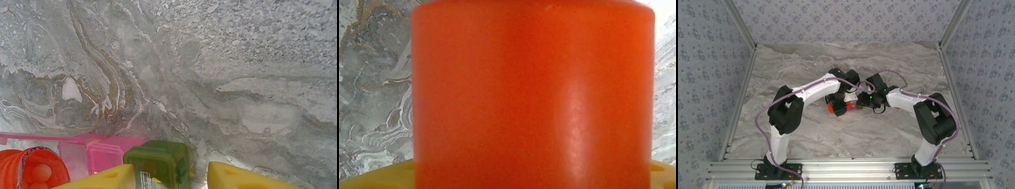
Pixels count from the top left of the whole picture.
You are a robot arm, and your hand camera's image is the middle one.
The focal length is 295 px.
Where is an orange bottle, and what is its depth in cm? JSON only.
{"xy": [531, 81], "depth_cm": 5.1}
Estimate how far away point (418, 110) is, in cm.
6.2
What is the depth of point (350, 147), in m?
0.172
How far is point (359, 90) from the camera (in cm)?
14.7
